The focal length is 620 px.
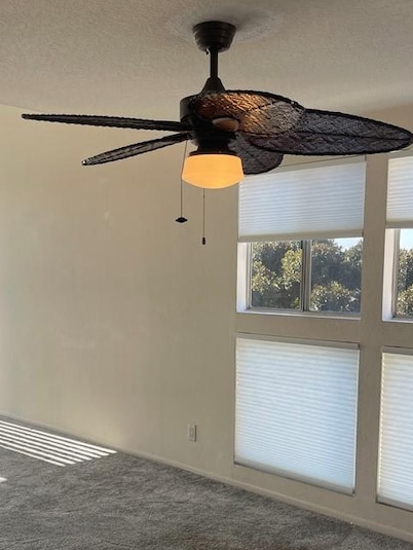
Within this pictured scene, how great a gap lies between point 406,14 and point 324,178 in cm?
155

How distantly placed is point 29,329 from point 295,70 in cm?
379

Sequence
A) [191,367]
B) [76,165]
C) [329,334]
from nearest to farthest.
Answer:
[329,334] < [191,367] < [76,165]

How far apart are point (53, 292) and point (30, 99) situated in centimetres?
246

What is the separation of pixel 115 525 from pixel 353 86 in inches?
106

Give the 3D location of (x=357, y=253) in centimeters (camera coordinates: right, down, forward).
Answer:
(88, -12, 374)

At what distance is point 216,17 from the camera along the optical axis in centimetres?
232

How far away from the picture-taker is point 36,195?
224 inches

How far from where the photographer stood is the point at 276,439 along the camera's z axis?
4018 mm

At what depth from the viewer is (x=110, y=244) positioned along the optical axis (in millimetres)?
5006

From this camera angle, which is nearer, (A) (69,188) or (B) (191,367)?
(B) (191,367)

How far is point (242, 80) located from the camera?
3159 mm

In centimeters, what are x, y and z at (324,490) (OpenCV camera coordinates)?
(73, 133, 377)

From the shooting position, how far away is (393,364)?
352 cm

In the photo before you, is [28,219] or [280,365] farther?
[28,219]

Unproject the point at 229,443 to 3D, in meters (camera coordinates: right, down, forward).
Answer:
(0.16, 1.17, 4.25)

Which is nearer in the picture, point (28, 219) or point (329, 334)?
point (329, 334)

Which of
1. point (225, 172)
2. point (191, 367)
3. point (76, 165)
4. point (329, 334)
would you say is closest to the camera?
point (225, 172)

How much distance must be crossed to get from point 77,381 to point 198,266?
1.72 m

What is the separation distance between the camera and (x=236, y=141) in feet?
7.80

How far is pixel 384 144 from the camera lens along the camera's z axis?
226cm

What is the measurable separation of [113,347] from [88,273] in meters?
0.68

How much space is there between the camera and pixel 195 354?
14.6 feet
